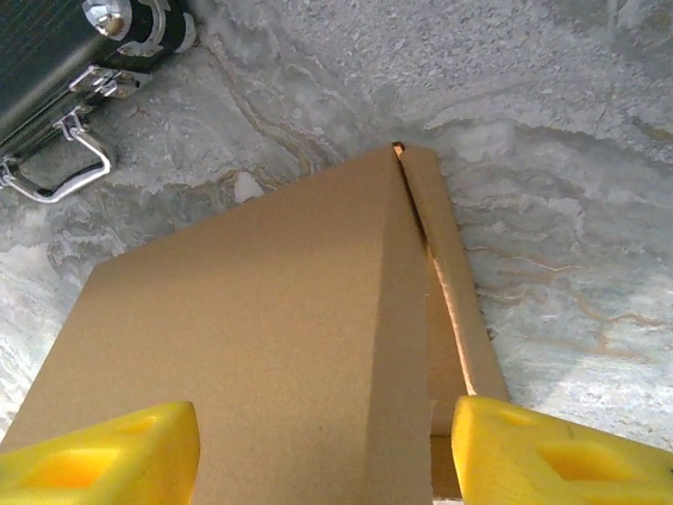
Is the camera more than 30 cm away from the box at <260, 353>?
no
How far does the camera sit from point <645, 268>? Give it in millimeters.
185 mm, roughly.
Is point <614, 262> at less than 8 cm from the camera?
no
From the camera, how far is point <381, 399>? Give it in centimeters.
Close to 12.9 cm.
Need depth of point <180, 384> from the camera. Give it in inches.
About 6.9 in.
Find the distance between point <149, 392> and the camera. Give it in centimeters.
It's 18.5 cm away.
